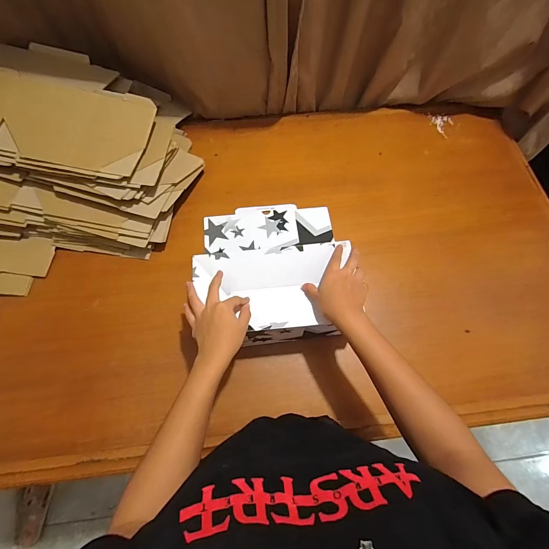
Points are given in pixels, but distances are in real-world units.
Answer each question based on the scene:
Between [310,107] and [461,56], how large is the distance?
346mm

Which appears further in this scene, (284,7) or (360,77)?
(360,77)

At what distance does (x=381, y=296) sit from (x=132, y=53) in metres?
0.755

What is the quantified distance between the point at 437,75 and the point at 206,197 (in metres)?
0.620

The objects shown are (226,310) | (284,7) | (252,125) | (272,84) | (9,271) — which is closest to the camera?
(226,310)

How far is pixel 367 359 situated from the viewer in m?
0.416

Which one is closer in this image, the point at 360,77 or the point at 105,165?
the point at 105,165

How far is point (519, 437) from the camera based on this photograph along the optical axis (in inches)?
47.19

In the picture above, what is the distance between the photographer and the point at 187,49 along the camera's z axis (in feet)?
2.011

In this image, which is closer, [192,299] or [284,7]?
[192,299]

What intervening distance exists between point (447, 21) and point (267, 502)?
0.864 m

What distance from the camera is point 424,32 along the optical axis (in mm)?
663

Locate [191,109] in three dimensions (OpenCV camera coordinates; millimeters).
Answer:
(-211, -421, 792)

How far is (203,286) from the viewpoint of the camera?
52.1 centimetres

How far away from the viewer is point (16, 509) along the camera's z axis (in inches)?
39.97

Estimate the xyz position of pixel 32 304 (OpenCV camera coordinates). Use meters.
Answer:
(-0.476, 0.059, 0.610)

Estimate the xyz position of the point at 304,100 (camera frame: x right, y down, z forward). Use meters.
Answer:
(0.076, -0.445, 0.792)

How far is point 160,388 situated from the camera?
0.558 m

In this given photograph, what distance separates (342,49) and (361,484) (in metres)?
0.793

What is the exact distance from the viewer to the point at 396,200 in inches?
28.60

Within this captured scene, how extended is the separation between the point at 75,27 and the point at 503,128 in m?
1.084

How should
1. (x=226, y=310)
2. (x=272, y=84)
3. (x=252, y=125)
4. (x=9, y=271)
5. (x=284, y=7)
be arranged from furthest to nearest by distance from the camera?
(x=252, y=125)
(x=272, y=84)
(x=9, y=271)
(x=284, y=7)
(x=226, y=310)

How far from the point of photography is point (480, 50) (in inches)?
25.90
